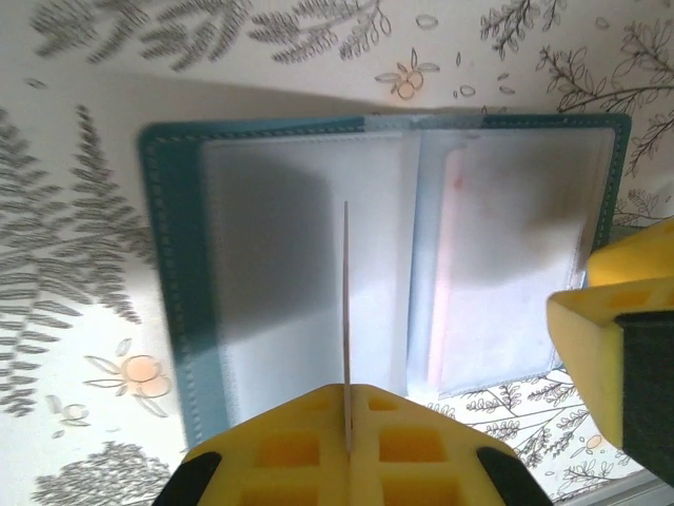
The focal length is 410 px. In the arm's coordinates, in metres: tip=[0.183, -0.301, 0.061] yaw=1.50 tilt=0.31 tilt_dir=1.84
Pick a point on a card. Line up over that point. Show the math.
Card: pixel (345, 295)
Going straight down, the gripper lands at: (308, 317)
Offset right in the image ≈ 0.013 m
Offset up in the image ≈ 0.007 m
Image right, in the arm's axes = (cos(yaw), sin(yaw)) = (cos(1.50), sin(1.50)) = (0.071, 0.997)
Image up, in the arm's axes = (-sin(yaw), cos(yaw)) = (-0.997, 0.071)
Move = offset right × image right + offset up × image up = 0.013 × (0.071, 0.997) + 0.007 × (-0.997, 0.071) = (-0.006, 0.013) m
Goal = tip + move = (0.183, -0.301) + (-0.006, 0.013) = (0.177, -0.288) m
Length of the move = √((-0.006)² + 0.013²) = 0.014 m
Lined up already (within 0.02 m)? 0.014 < 0.02, so yes
